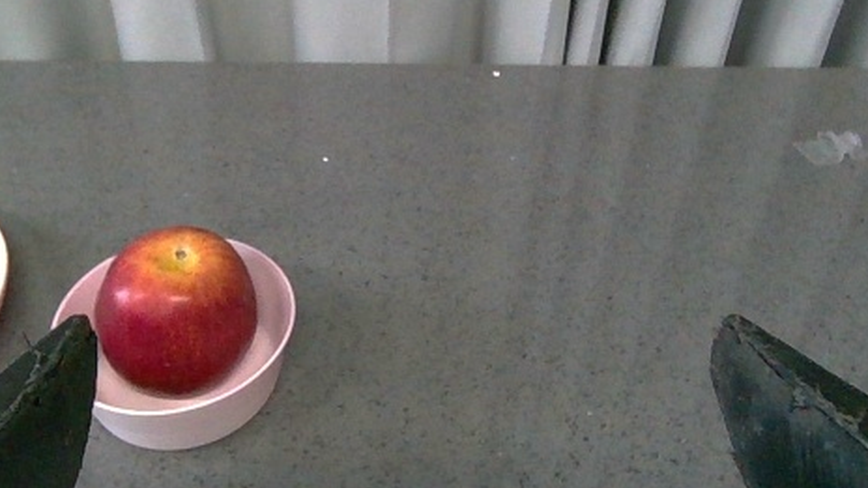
**hmm, the apple at x=174, y=309... left of my hand or right?**
Left.

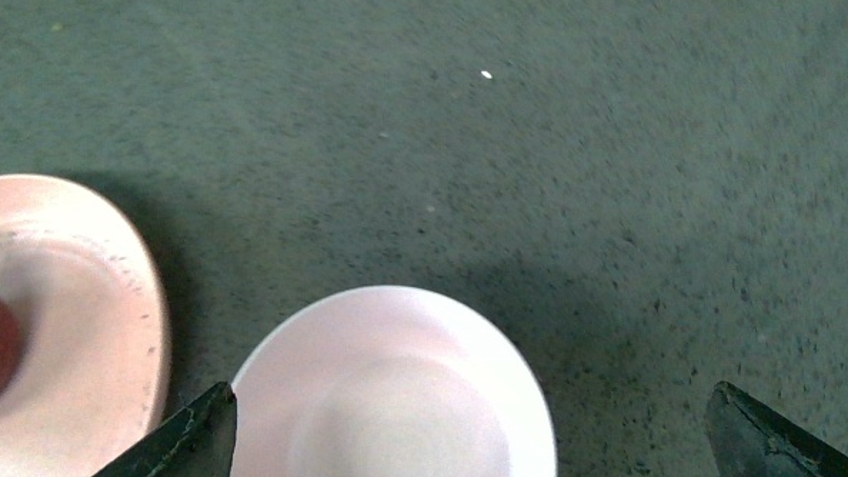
**hmm, the plate at x=50, y=246... left of my hand or right?**
Left.

